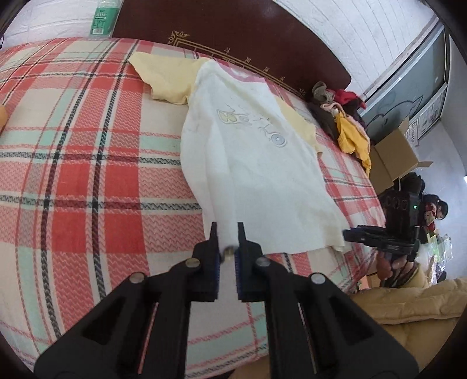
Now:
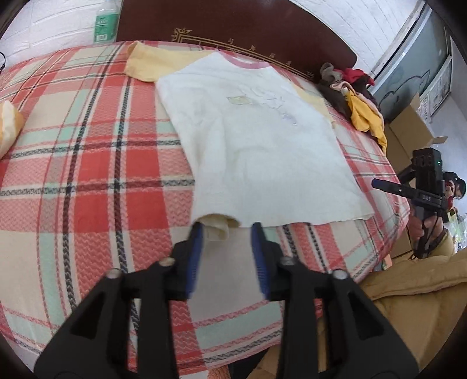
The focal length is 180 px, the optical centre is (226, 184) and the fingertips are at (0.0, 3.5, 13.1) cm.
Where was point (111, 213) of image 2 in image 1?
[89, 234]
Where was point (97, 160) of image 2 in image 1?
[76, 173]
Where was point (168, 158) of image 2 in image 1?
[148, 178]
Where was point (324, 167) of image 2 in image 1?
[307, 192]
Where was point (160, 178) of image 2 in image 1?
[139, 200]
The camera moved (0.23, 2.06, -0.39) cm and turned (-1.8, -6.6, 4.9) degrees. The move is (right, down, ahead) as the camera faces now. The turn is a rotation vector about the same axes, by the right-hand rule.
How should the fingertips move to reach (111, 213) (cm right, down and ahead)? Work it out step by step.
In image 1: (89, 234)
Lens distortion: too large to triangulate
Depth ~ 12.3 cm
Right of the camera ~ -9.3 cm
Down from the camera ~ 2.4 cm
Offset = (right, down, depth) - fingertips = (-9.3, 2.4, 12.3) - (0.0, 3.5, 13.1) = (-9.3, -1.1, -0.8) cm
Between the fingers? no
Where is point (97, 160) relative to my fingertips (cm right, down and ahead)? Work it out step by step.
In image 1: (76, 173)
Lens distortion: too large to triangulate
Depth ~ 14.0 cm
Right of the camera ~ -12.5 cm
Down from the camera ~ -2.3 cm
Offset = (right, down, depth) - fingertips = (-12.5, -2.3, 14.0) - (0.0, 3.5, 13.1) = (-12.5, -5.8, 0.9) cm
Between the fingers? no
